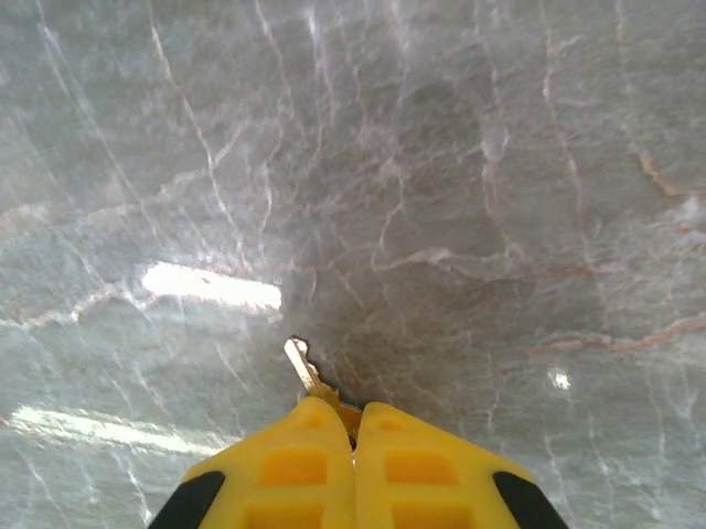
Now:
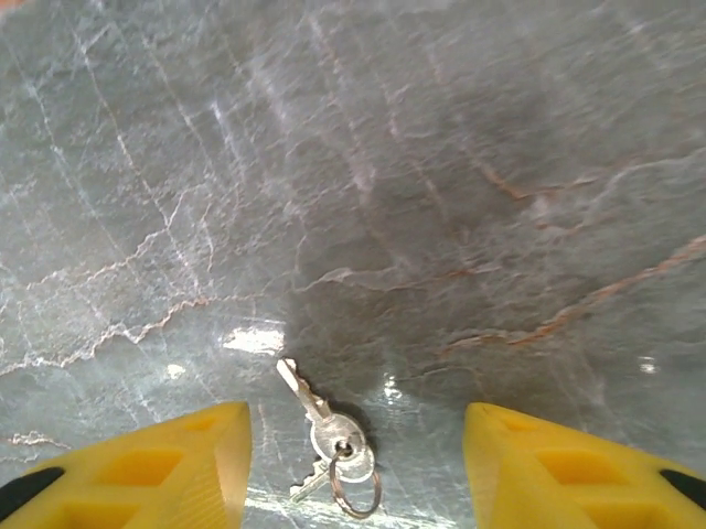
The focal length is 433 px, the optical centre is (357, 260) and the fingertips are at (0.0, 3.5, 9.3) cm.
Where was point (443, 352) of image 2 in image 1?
[536, 352]
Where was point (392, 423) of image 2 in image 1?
[456, 422]
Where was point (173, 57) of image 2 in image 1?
out of view
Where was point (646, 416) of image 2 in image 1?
out of view
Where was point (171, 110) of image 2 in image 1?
[243, 8]
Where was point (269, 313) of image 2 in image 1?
[334, 291]
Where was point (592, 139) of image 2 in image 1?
out of view
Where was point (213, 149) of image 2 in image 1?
[297, 74]
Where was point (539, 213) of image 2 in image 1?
[687, 215]
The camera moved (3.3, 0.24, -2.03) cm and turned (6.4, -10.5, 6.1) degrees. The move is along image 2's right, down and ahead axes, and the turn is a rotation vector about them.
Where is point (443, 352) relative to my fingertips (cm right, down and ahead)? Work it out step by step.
In image 1: (536, 352)
Lens distortion: small
Corrected for the turn = (536, 352) rotated by (-6.4, 10.5, -6.1) degrees = (658, 390)
Shift in x = 658 - 443 = 215 px
Pixels from centre = 658 - 357 = 301 px
Depth = (focal length × move right - pixels from centre × move ahead) / shift = (433 × 3.3 - 301 × (-2.03)) / 215 = (1428.9 - (-611.03)) / 215 = 2039.93 / 215 = 9.5 cm
Right of the camera = (x - centre x) × depth / focal length = (443 - 357) × 9.5 / 433 = 1.9 cm
Down from the camera = (y - centre y) × depth / focal length = (352 - 260) × 9.5 / 433 = 2.0 cm
From the fingertips = (right, down, depth) - fingertips = (1.9, 2.0, 9.5) - (0.0, 3.5, 9.3) = (1.9, -1.5, 0.2) cm
Between the fingers? maybe
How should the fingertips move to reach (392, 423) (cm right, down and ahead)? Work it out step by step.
In image 1: (456, 422)
Lens distortion: small
Corrected for the turn = (456, 422) rotated by (-6.4, 10.5, -6.1) degrees = (574, 476)
Shift in x = 574 - 392 = 182 px
Pixels from centre = 574 - 357 = 217 px
Depth = (focal length × move right - pixels from centre × move ahead) / shift = (433 × 3.3 - 217 × (-2.03)) / 182 = (1428.9 - (-440.51)) / 182 = 1869.41 / 182 = 10.3 cm
Right of the camera = (x - centre x) × depth / focal length = (392 - 357) × 10.3 / 433 = 0.8 cm
Down from the camera = (y - centre y) × depth / focal length = (423 - 260) × 10.3 / 433 = 3.9 cm
From the fingertips = (right, down, depth) - fingertips = (0.8, 3.9, 10.3) - (0.0, 3.5, 9.3) = (0.8, 0.4, 1.0) cm
Between the fingers? maybe
